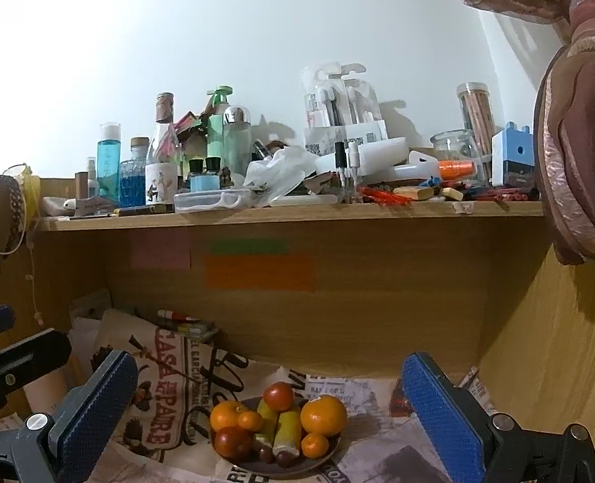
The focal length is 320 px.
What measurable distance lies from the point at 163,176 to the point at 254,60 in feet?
1.052

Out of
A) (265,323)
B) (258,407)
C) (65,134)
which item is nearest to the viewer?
(258,407)

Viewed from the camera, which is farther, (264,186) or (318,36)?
(318,36)

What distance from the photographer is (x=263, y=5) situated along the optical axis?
20.17 inches

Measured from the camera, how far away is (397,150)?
0.382m

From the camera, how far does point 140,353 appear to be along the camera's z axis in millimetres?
475

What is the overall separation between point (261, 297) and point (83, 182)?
1.213ft

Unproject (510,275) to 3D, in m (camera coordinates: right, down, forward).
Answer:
(0.323, 0.043, 0.397)

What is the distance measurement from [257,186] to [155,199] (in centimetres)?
13.7

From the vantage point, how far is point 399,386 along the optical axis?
518 mm

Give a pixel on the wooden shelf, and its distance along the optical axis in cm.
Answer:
[292,214], 31.8 cm

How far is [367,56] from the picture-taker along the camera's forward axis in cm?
49.5

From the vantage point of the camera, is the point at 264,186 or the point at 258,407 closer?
the point at 264,186

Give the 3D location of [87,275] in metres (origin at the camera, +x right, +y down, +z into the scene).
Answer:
(-0.440, 0.065, 0.557)

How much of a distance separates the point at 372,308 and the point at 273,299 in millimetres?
177

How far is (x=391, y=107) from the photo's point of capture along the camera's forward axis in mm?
501

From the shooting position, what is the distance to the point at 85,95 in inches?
23.81

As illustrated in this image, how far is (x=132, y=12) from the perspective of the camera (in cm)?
56.1
